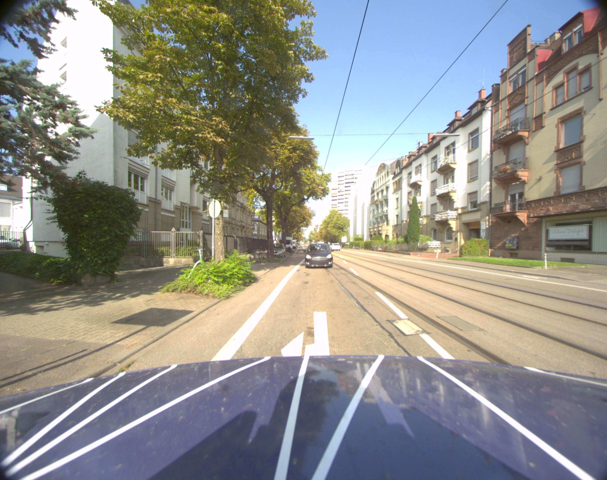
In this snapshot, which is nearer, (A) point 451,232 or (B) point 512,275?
(B) point 512,275

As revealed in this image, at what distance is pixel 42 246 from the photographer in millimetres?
20878

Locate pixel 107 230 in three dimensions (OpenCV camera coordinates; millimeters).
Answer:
(-6016, -294, 6881)

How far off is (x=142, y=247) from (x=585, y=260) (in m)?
30.0

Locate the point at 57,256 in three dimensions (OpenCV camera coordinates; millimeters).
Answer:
(-21169, 1440, 19289)

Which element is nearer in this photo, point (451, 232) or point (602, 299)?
point (602, 299)

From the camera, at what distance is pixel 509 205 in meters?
20.6

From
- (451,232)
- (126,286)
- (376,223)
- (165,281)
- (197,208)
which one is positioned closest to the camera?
(126,286)

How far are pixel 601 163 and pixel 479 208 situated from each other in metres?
10.0

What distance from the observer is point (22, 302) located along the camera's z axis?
5.62 metres

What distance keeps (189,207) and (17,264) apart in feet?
57.2

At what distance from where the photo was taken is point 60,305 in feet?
17.7

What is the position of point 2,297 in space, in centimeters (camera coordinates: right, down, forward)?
(-802, 154, 598)

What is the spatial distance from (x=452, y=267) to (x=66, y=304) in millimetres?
18596

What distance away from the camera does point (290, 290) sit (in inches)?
301

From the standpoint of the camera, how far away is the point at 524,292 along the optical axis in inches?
284

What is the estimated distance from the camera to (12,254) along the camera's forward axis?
11.3m

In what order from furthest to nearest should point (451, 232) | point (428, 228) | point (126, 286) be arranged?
point (428, 228), point (451, 232), point (126, 286)

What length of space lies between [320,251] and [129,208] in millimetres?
11257

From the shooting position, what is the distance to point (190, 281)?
666 centimetres

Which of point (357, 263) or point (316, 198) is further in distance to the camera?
point (316, 198)

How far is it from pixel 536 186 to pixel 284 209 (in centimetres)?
2357

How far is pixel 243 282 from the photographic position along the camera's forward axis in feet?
26.6
